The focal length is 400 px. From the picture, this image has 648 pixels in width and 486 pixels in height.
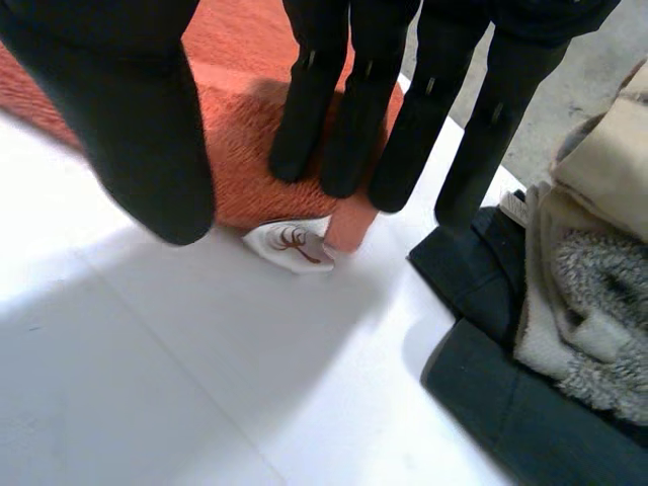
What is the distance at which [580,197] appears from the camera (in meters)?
0.155

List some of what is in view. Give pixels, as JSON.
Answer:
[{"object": "small white label", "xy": [289, 246]}]

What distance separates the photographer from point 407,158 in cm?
12.8

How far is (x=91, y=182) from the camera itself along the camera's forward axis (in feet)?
0.457

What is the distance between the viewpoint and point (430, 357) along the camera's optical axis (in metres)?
0.182

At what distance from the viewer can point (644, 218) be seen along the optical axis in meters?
0.138

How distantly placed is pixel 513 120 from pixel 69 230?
0.138 metres

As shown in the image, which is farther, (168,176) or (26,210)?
(26,210)

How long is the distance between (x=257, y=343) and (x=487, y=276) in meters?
0.122

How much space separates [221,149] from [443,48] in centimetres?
7.6

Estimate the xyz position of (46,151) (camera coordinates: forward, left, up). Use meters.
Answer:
(0.137, 0.095, 0.031)

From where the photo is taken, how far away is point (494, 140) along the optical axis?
0.382ft

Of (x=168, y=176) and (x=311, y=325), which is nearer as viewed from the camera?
(x=168, y=176)

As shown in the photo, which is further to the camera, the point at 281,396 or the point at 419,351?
the point at 419,351

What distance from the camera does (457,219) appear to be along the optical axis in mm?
122

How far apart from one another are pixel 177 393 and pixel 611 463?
15.7cm

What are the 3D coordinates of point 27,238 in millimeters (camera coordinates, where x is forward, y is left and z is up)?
(115, 85, 0)

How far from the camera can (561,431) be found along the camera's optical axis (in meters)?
0.153
